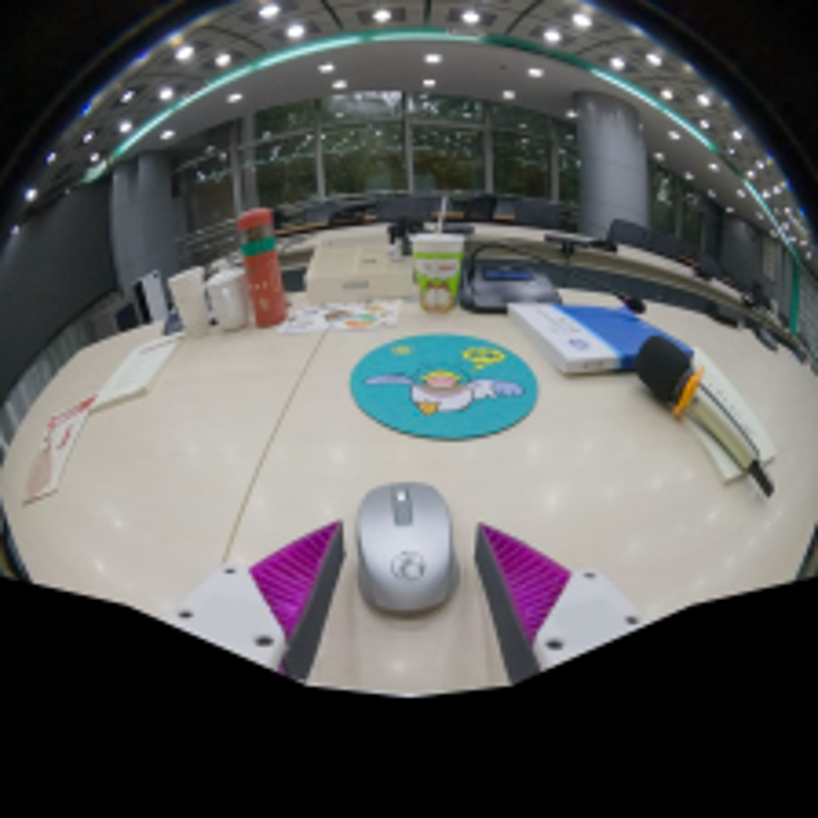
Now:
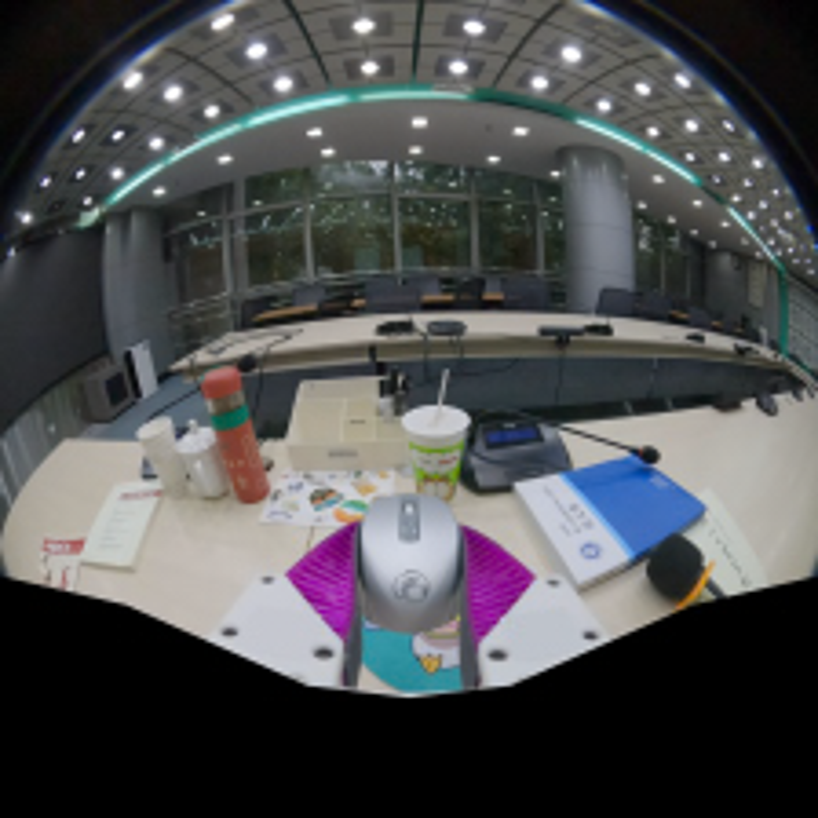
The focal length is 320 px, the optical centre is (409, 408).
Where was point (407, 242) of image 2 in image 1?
[420, 170]
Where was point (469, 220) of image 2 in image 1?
[483, 151]
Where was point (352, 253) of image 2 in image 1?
[363, 180]
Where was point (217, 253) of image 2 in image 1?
[225, 185]
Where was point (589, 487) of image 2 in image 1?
[579, 314]
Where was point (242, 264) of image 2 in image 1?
[253, 191]
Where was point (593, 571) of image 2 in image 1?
[581, 354]
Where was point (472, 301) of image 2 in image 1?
[483, 218]
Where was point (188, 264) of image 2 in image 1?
[195, 200]
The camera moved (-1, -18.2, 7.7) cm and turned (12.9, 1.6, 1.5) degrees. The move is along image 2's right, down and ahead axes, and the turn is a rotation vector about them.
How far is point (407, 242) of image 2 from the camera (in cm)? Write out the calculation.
Match in image 1: (420, 170)
Lens distortion: too large to triangulate
Depth by eye ~ 466.3 cm
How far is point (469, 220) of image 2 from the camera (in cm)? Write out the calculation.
Match in image 1: (483, 151)
Lens distortion: too large to triangulate
Depth by eye ~ 453.9 cm
